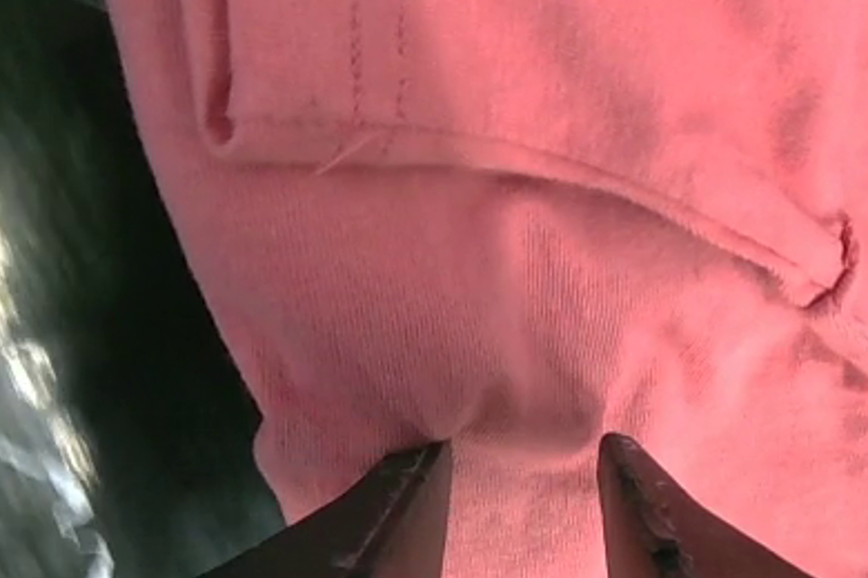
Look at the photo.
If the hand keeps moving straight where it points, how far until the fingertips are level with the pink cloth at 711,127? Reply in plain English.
In the pointing direction, the distance still to close between the jaws and the pink cloth is 3.6 centimetres.
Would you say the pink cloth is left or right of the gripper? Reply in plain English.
Measured against the claw, the pink cloth lies right.
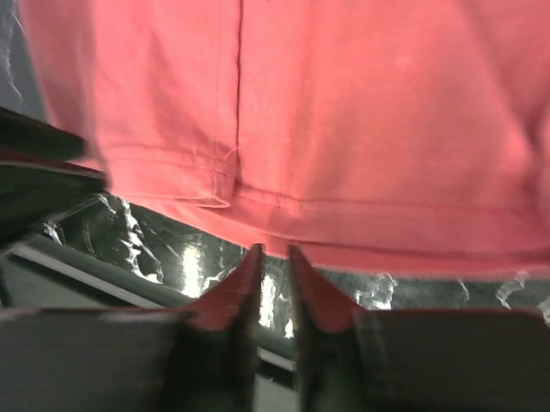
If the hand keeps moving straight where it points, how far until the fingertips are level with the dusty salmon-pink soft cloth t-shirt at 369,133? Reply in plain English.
In the pointing direction, the distance still to close between the jaws and the dusty salmon-pink soft cloth t-shirt is 2.5 centimetres.
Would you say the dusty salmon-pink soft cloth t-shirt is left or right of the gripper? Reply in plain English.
Measured against the claw, the dusty salmon-pink soft cloth t-shirt lies right.
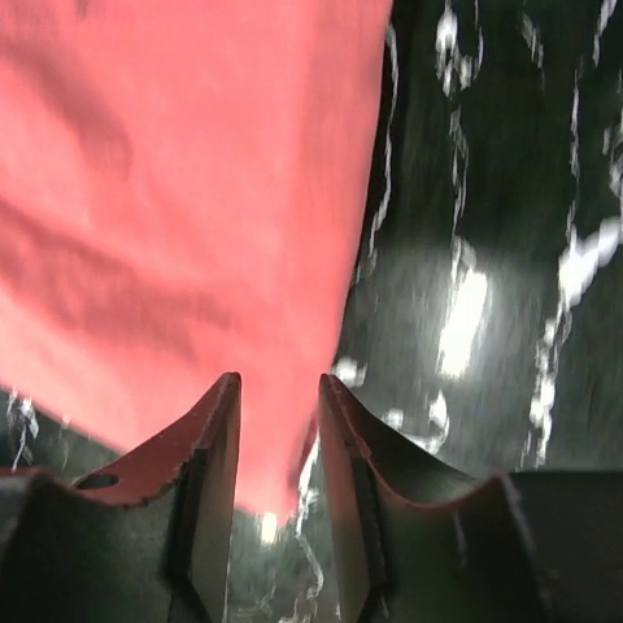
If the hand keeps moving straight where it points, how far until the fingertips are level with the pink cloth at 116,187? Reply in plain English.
In the pointing direction, the distance still to close between the jaws and the pink cloth is 8.1 centimetres.
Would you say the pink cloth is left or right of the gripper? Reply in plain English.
Measured against the claw, the pink cloth lies left.
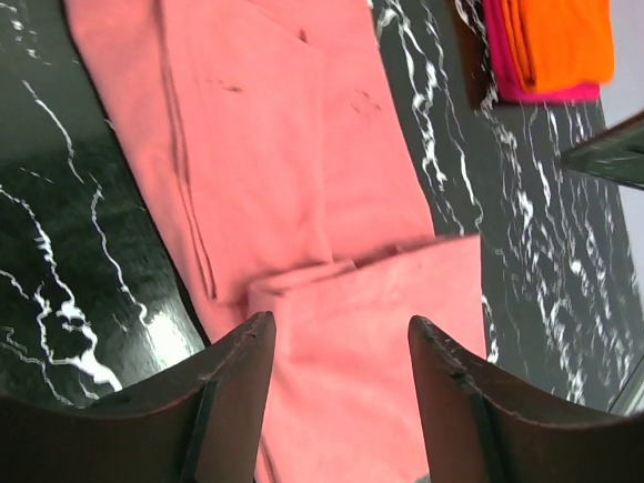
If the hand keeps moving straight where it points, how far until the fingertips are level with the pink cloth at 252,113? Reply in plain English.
In the pointing direction, the distance still to close between the jaws and the pink cloth at 252,113 is 17.3 centimetres.
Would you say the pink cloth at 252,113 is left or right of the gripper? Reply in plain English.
Measured against the claw, the pink cloth at 252,113 lies left.
